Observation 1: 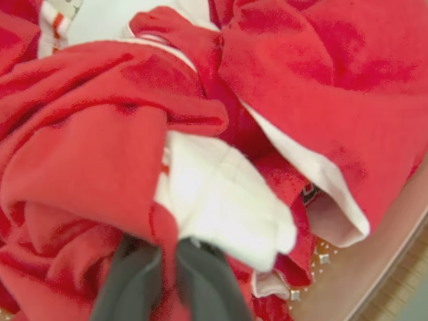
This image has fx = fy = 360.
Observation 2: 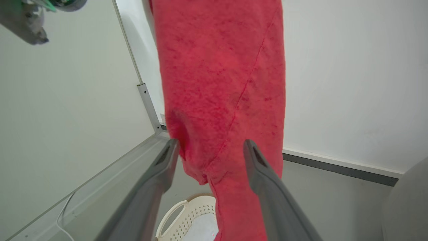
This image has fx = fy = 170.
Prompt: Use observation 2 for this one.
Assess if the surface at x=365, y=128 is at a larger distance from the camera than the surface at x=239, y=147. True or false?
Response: True.

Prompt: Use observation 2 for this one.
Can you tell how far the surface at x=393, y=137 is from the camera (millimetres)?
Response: 491

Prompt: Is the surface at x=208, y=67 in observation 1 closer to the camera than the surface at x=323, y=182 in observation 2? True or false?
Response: True.

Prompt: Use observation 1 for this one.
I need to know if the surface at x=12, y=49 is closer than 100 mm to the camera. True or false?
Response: False.

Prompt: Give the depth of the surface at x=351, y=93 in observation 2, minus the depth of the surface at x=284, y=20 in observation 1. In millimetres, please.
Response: 356

